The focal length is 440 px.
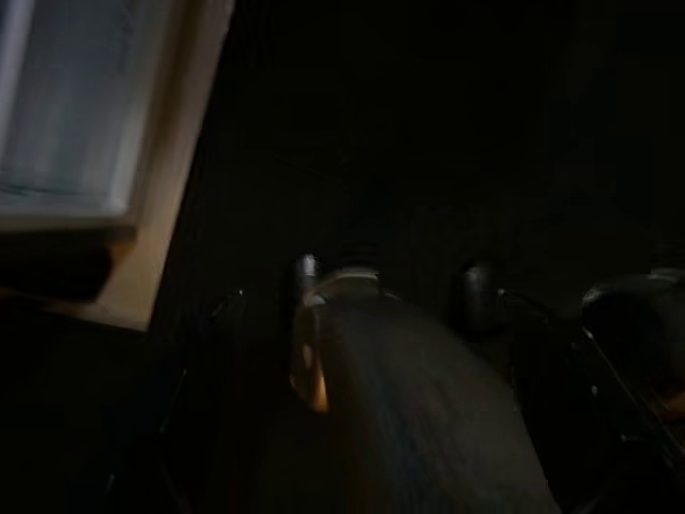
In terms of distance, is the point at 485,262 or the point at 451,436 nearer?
the point at 451,436

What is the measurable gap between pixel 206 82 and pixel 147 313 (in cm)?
31.3

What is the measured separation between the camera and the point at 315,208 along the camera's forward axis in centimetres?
60.4

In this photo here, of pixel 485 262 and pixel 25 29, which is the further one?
pixel 485 262

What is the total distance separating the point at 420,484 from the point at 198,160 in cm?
54.2

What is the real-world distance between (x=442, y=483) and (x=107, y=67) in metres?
0.463

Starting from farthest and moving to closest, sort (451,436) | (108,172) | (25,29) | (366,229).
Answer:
(366,229), (108,172), (25,29), (451,436)

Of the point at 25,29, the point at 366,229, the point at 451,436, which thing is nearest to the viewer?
the point at 451,436

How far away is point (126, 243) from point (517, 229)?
552mm

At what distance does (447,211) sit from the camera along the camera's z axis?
633mm

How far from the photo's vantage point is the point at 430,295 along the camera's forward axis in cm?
63.7

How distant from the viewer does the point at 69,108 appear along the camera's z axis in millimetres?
374

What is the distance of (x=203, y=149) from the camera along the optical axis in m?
0.569

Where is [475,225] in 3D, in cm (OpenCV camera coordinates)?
(18.9, -4.7, 64.3)

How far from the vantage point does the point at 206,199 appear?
0.576 m

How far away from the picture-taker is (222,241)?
1.923 ft

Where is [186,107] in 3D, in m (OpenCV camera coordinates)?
(-0.209, -0.194, 0.558)

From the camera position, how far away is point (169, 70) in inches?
21.36

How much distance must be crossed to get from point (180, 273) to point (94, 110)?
0.236 metres

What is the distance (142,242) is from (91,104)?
20.5 centimetres

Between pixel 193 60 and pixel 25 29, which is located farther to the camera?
pixel 193 60

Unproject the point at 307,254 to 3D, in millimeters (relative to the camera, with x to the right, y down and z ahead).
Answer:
(-56, -4, 608)

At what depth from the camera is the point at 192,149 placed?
56.5cm
